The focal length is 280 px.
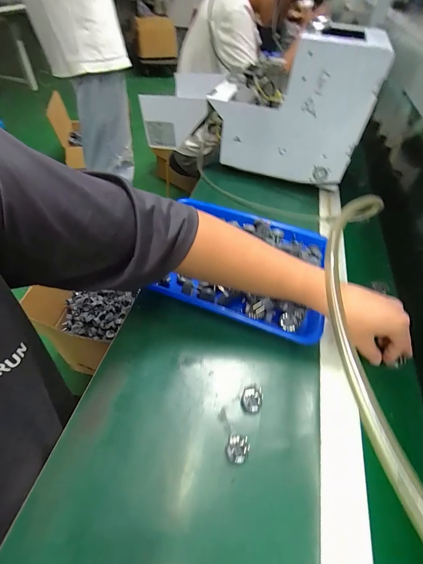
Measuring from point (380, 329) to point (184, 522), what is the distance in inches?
12.43

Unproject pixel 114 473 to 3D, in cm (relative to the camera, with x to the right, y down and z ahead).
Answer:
(-10.8, 21.4, 31.4)

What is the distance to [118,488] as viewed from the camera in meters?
0.31

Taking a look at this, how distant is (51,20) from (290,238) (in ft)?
3.57

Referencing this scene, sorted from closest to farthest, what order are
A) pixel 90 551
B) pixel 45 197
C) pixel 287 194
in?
pixel 45 197, pixel 90 551, pixel 287 194

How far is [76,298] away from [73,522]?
80.2 centimetres

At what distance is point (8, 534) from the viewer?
0.27m

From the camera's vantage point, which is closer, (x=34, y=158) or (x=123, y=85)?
(x=34, y=158)

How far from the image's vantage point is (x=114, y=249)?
0.27m

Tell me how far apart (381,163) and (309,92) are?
401 mm

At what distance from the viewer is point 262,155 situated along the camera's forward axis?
685mm

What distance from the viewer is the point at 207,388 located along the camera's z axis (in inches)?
14.66

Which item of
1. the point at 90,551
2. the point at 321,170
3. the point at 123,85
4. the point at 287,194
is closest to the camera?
the point at 90,551

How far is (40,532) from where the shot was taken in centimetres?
27.4

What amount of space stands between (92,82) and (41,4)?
9.65 inches

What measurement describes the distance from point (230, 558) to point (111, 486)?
0.14 m

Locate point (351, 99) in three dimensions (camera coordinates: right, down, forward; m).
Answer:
(0.275, -0.356, 0.549)

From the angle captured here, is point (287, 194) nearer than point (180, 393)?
No

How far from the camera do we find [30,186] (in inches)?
8.32

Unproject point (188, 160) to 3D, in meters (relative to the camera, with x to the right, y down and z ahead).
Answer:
(-0.106, -0.571, 1.316)

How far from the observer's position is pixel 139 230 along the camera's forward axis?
0.29m

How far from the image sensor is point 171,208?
324mm

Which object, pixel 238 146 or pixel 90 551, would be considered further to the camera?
pixel 238 146
